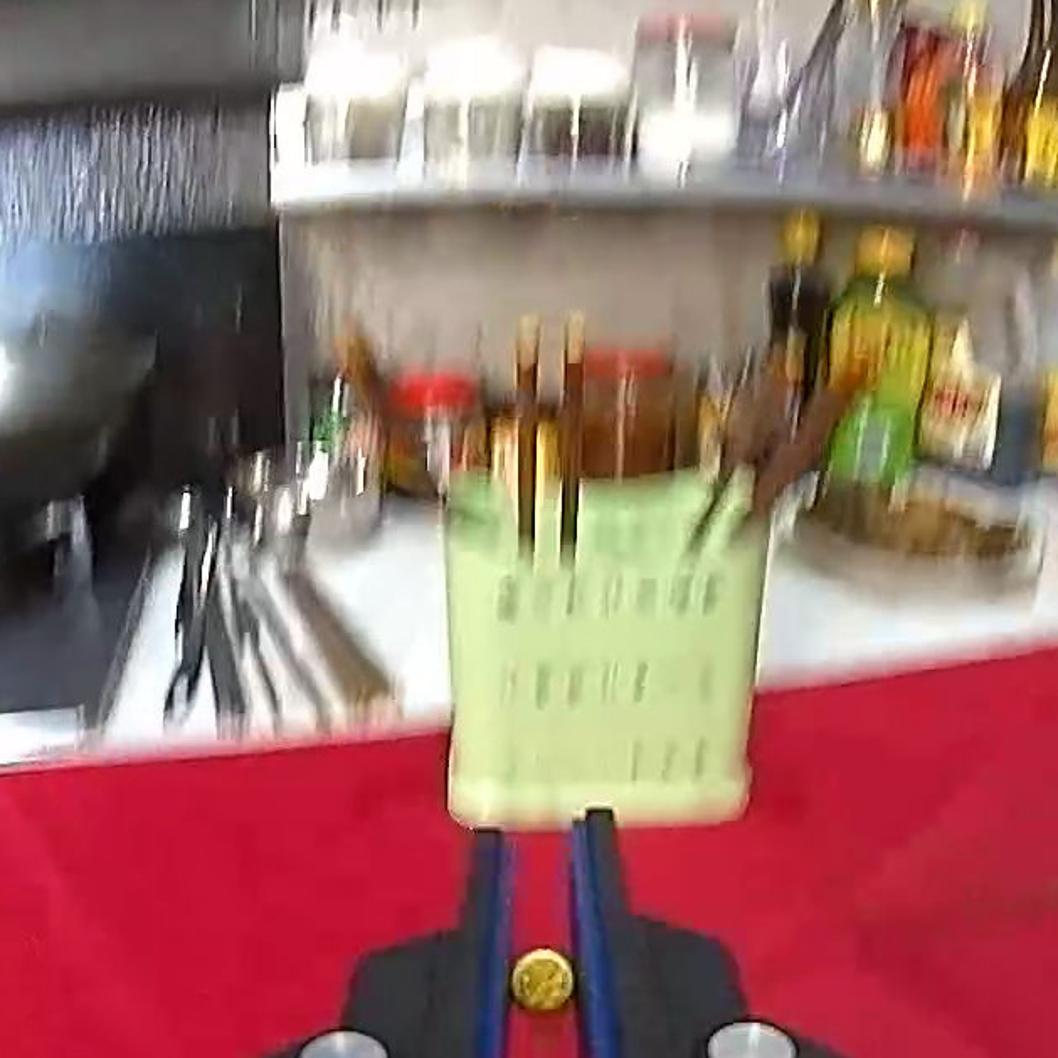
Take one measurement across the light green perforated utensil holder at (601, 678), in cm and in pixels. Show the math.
Actual size: about 13.2 cm
Edges: (450, 652), (755, 647)
Apparent size = sqrt((755 - 450)^2 + (652 - 647)^2) = 305 px
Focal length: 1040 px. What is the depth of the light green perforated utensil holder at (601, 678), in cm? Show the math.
Distance from the camera = focal length * actual size / apparent size = 1040 * 13.2 / 305 = 45.0 cm
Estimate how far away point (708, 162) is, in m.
0.785
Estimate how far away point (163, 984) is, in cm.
35.9
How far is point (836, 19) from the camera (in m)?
0.755
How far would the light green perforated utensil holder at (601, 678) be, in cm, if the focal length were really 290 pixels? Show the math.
Distance from the camera = focal length * actual size / apparent size = 290 * 13.2 / 305 = 12.6 cm
